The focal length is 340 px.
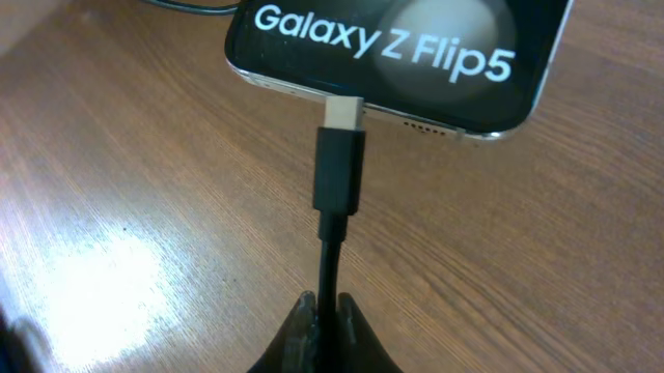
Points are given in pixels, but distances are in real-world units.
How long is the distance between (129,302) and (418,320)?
279 millimetres

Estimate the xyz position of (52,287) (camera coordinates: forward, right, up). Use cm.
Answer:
(36.4, -30.2, -11.2)

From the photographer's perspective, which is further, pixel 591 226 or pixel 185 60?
pixel 185 60

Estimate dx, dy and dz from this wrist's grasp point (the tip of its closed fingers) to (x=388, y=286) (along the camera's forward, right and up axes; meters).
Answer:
(0.183, 0.049, -0.049)

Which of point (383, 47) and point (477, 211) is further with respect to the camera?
point (477, 211)

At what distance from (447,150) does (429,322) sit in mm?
152

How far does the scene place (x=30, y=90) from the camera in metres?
0.525

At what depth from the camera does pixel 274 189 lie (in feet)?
1.124

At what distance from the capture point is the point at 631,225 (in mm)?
251

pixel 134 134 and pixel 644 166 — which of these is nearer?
pixel 644 166

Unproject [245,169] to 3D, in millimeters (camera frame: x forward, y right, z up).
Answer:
(361, -90, 17)

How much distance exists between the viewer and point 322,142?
0.255ft

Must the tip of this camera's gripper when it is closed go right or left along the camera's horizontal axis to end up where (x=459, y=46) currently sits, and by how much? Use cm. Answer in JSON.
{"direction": "right", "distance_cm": 2.7}

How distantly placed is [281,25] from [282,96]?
318 mm

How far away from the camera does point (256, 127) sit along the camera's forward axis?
14.92 inches

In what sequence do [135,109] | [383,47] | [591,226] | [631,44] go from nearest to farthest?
[383,47] → [591,226] → [631,44] → [135,109]

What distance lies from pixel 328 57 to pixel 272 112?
318mm

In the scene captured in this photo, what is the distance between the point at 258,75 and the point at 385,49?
3.0 cm

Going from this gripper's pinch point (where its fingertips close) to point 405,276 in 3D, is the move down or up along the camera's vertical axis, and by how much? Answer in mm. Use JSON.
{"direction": "down", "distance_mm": 40}

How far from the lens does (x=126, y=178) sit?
39.9 cm

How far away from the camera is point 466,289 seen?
263 mm

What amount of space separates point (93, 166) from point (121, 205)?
84 millimetres

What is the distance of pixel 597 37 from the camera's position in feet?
1.046

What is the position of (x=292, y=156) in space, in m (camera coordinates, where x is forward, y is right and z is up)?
(0.352, -0.039, 0.030)

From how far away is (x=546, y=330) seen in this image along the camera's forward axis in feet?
0.784

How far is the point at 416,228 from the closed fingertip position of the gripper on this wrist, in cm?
21.0

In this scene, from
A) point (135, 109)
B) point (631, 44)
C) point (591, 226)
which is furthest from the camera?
point (135, 109)
